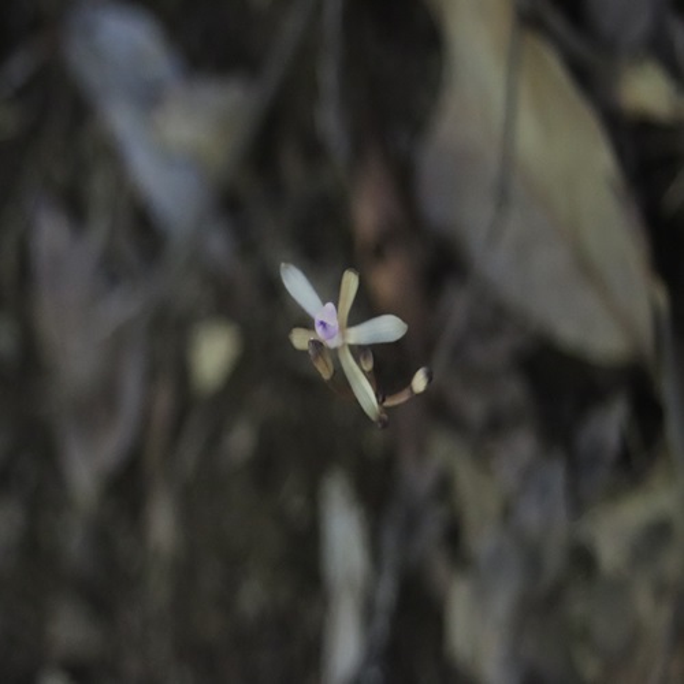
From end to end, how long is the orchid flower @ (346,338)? Approx. 0.025 m
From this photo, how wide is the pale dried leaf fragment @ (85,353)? Approx. 0.024 m
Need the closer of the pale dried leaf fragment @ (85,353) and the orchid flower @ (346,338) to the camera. The orchid flower
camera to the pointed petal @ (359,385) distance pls Approx. 0.251 m
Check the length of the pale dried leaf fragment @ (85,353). Approx. 0.068 m
